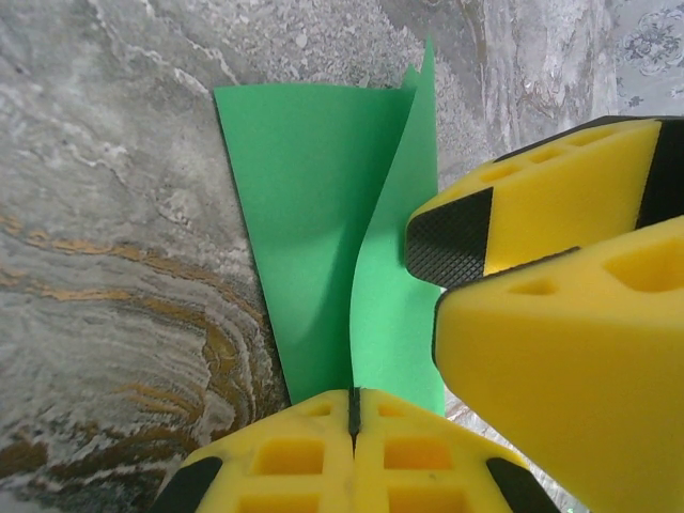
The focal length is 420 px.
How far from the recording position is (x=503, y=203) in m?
0.100

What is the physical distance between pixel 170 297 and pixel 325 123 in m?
0.050

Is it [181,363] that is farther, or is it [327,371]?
[327,371]

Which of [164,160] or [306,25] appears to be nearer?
[164,160]

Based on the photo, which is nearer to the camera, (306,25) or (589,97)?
(306,25)

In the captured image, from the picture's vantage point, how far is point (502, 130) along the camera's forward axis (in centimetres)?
18.9

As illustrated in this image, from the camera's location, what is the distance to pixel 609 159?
0.097 meters

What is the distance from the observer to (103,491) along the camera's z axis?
2.44 inches

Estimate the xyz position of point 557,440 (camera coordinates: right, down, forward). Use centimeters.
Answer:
(2.7, 2.4, 5.3)

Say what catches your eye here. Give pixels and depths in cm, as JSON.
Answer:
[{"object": "paper plane", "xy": [311, 214], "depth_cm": 9.1}]

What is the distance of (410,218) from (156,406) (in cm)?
6.8

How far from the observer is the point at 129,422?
2.56 inches

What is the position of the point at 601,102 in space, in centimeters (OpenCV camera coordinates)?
(23.5, -14.4, 38.5)

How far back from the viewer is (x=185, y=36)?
7.2 cm

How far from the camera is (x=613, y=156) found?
96 millimetres

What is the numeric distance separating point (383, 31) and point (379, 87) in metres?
0.016

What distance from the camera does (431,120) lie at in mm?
124
